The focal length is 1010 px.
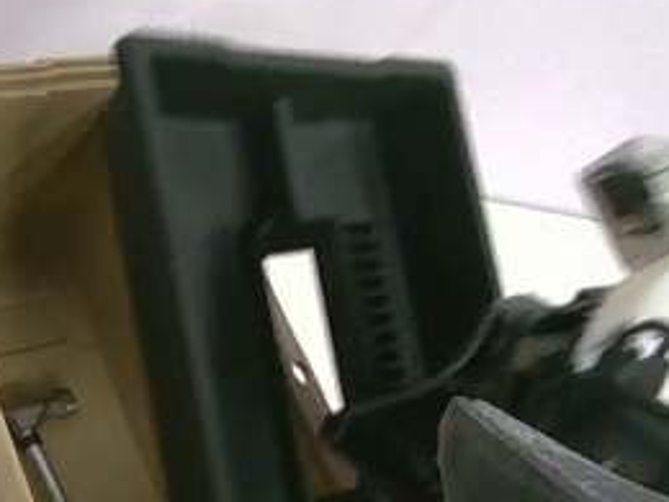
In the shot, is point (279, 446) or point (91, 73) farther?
point (91, 73)

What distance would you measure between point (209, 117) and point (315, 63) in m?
0.05

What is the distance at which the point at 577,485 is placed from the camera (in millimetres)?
111

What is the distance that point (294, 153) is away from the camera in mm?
456

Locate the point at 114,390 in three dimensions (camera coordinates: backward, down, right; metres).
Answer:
(-0.659, 0.093, -0.148)

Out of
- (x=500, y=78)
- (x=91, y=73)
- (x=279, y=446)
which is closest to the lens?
(x=279, y=446)

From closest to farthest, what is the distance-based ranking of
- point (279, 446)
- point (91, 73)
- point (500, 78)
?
point (279, 446) < point (91, 73) < point (500, 78)

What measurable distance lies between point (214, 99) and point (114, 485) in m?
0.30

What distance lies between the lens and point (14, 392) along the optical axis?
622 millimetres

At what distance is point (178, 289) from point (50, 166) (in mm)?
277

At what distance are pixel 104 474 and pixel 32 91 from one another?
0.25m

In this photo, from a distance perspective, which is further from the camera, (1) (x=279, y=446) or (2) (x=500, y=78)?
(2) (x=500, y=78)

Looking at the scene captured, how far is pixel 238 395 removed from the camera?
418mm

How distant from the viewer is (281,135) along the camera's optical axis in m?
0.45

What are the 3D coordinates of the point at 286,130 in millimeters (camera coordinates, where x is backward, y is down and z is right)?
(-453, -53, -23)

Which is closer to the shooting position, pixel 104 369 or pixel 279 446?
pixel 279 446

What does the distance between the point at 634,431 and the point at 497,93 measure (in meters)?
0.54

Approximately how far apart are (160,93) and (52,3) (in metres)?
0.29

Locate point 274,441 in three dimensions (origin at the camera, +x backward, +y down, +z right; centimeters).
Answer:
(-43.1, 8.2, -2.7)

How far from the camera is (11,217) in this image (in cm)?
65.8

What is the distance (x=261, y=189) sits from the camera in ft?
1.50

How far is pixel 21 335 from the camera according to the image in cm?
64.7

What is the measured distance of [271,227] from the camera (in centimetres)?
44.9
